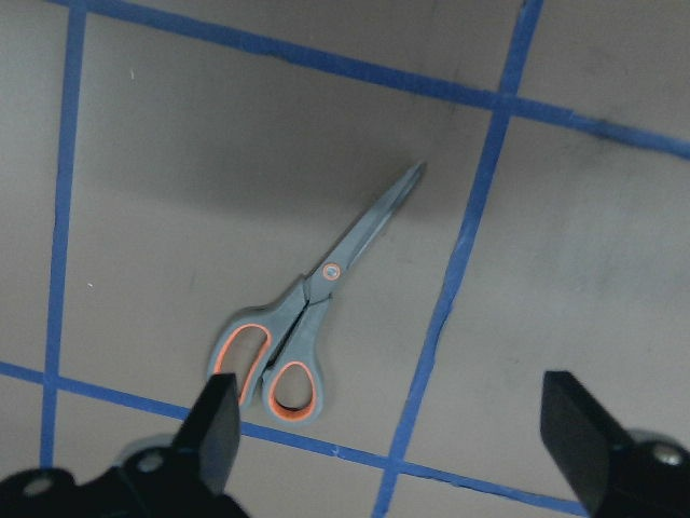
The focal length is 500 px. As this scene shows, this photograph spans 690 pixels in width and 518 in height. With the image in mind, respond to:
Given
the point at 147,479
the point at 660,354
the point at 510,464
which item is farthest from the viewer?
the point at 510,464

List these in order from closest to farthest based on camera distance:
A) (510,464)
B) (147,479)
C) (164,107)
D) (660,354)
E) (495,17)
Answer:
(147,479) < (495,17) < (164,107) < (660,354) < (510,464)

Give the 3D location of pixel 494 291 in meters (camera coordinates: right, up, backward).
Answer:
(0.085, -0.021, -0.303)

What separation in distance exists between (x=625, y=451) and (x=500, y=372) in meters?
0.223

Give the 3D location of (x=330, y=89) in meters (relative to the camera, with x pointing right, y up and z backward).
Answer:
(-0.013, 0.093, -0.277)

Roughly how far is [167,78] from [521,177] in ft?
0.675

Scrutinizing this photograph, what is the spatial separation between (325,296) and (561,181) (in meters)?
0.152

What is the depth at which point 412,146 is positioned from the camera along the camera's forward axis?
0.283 m

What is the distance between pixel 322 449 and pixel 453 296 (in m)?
0.138

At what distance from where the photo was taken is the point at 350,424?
33.3cm

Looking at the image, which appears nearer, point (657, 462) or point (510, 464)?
point (657, 462)

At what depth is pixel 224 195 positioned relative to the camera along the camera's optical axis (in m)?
0.297

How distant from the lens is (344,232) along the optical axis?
29.9 cm

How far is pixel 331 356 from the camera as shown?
0.321 metres

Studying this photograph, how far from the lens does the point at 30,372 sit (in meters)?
0.336

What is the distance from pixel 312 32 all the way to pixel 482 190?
0.418 feet

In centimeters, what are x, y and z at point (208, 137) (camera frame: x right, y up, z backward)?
(-8.3, 6.9, -28.8)

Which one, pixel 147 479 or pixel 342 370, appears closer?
pixel 147 479

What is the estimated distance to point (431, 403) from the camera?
32.6 cm

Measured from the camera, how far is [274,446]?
0.341 metres

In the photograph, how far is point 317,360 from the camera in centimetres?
32.2

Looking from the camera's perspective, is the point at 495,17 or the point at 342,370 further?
the point at 342,370

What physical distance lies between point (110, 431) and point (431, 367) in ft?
0.733
